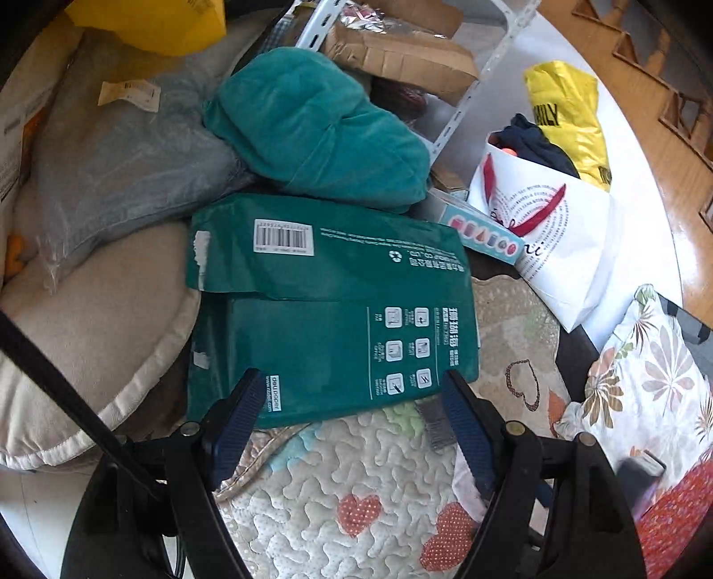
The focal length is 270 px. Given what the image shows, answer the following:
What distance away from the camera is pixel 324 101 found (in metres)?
0.253

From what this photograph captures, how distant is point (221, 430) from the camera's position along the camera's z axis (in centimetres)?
6.9

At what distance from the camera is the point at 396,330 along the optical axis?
0.871 feet

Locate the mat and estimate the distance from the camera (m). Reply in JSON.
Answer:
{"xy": [357, 481], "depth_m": 0.206}

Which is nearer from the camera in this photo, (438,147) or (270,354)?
(270,354)

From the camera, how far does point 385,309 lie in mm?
263

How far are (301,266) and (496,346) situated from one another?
1.220ft

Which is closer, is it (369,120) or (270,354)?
(270,354)

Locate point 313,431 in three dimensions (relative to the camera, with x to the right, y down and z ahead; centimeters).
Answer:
(-3.5, 11.8, 22.2)

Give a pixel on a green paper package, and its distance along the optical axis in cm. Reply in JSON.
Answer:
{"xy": [330, 312], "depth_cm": 23.5}

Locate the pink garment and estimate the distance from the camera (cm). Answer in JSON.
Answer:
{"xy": [464, 481], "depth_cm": 24.6}

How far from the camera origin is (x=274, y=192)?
0.983 feet

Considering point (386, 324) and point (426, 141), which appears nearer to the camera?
point (386, 324)

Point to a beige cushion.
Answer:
[89, 339]

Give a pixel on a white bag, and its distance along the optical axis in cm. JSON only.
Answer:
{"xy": [562, 241], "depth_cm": 40.8}

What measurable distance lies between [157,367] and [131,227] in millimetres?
108

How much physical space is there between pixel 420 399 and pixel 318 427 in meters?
0.125

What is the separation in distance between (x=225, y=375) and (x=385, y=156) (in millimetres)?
289

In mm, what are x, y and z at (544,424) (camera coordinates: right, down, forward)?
(340, 224, 360)

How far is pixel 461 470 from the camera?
10.00 inches

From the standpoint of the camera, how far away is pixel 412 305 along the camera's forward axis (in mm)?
280

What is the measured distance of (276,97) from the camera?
0.239m
